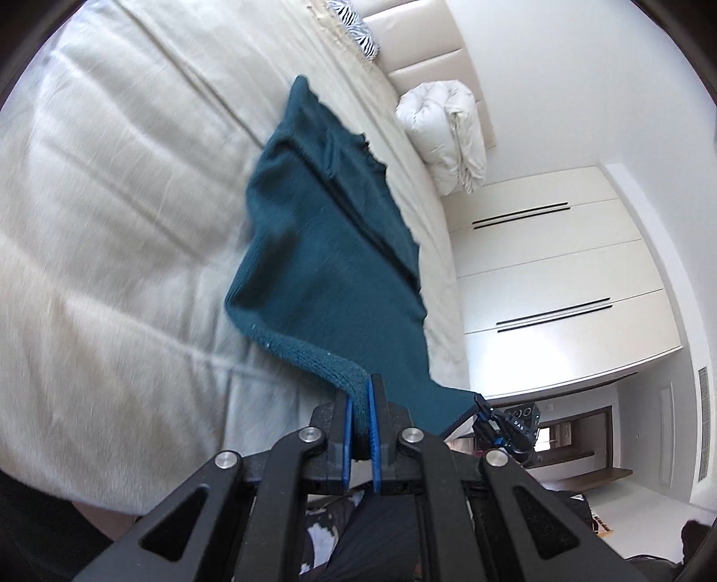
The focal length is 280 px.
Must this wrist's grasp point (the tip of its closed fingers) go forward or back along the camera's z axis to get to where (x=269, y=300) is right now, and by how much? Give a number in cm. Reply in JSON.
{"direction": "forward", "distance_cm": 7.8}

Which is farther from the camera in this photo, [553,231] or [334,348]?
[553,231]

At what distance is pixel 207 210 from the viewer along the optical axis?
0.165 meters

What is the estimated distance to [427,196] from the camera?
114.4cm

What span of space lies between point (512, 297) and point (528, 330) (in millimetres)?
273

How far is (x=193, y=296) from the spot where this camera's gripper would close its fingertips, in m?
0.114

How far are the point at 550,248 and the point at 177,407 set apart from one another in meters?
2.359

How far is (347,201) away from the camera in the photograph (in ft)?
1.149

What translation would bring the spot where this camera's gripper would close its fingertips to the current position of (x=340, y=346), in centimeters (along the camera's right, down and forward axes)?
(-1.9, 0.6, 15.9)

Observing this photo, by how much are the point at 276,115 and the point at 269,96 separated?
0.029m

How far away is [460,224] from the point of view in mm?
2252

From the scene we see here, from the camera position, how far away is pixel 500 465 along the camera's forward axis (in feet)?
0.197

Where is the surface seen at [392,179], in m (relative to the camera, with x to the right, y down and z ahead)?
(0.093, -0.348, 0.678)

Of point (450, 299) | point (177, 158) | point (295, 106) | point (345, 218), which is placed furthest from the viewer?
point (450, 299)

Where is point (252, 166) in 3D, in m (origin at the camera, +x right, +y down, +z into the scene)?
(-0.095, -0.127, 0.208)

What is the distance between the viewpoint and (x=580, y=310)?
1490 millimetres

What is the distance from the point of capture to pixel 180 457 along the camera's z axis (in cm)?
11.3

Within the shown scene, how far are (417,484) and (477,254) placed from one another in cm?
227.9

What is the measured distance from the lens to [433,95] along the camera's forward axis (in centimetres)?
116.5

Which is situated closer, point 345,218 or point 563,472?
point 345,218

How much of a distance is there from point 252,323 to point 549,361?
1.947 m

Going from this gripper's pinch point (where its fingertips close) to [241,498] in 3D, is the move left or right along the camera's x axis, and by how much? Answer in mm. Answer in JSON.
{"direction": "left", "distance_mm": 33}

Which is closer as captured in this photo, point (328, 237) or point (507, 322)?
point (328, 237)

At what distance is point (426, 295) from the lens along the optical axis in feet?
2.320

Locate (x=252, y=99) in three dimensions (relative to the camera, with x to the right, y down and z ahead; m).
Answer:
(-0.111, -0.219, 0.209)

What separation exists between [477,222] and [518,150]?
81.5 cm

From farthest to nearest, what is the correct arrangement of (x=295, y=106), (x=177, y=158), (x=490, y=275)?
(x=490, y=275), (x=295, y=106), (x=177, y=158)
